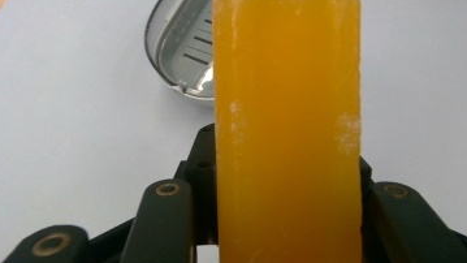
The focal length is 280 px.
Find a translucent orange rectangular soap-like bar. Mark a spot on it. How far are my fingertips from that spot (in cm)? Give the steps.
Where the fingertips would meet: pixel (272, 158), depth: about 11.2 cm
Translucent orange rectangular soap-like bar: pixel (288, 38), depth: about 6.9 cm
Ahead = object depth - fingertip depth = 6.9 - 11.2 = -4.3 cm
Right of the fingertips: about 0.0 cm
Down from the fingertips: about -3.0 cm
Straight-line distance = sqrt(ahead^2 + right^2 + down^2) = sqrt((-4.3)^2 + 0.0^2 + (-3.0)^2) = 5.2 cm
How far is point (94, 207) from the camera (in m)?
0.24
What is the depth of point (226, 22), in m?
0.07
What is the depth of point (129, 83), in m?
0.25
